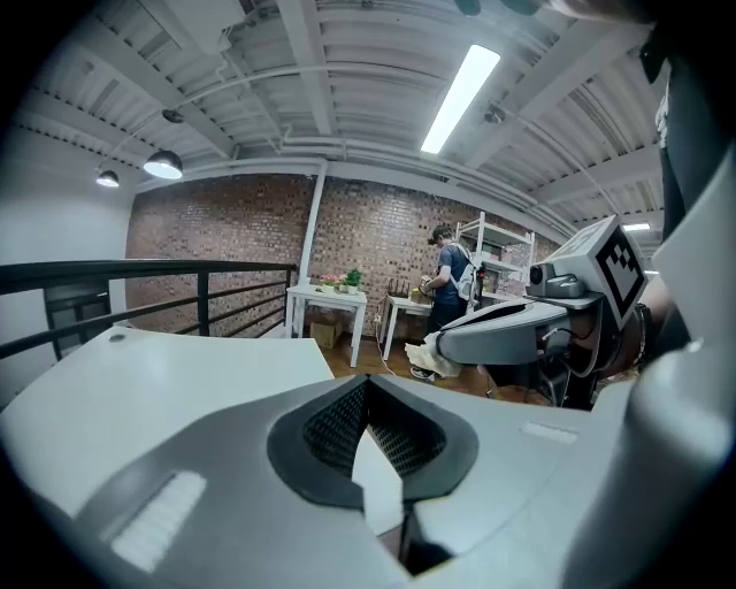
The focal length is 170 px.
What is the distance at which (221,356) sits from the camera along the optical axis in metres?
0.402

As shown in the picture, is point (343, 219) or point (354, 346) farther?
point (343, 219)

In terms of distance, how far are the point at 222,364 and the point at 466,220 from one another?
3.197 m

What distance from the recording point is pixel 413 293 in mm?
2126

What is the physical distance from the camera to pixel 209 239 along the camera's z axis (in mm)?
2287

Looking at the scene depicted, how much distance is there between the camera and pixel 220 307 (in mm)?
2439

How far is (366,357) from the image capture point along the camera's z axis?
211.7 centimetres

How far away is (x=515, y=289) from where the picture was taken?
104.38 inches

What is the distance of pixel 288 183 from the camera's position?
229.2cm

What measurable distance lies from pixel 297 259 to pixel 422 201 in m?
2.082

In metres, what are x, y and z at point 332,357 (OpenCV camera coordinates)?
(-0.426, 0.774, 1.961)

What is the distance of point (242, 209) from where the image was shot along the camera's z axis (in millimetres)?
2283

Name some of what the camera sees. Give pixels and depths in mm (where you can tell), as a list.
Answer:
- tissue [432, 361]: 141 mm
- person [450, 288]: 1627 mm
- table [173, 369]

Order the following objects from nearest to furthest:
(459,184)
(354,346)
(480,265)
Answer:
(480,265)
(354,346)
(459,184)

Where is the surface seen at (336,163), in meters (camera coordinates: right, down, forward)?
(-0.492, -1.942, 2.260)

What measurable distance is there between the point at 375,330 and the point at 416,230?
1644mm

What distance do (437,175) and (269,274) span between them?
3067 mm

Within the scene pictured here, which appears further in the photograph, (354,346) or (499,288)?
(499,288)
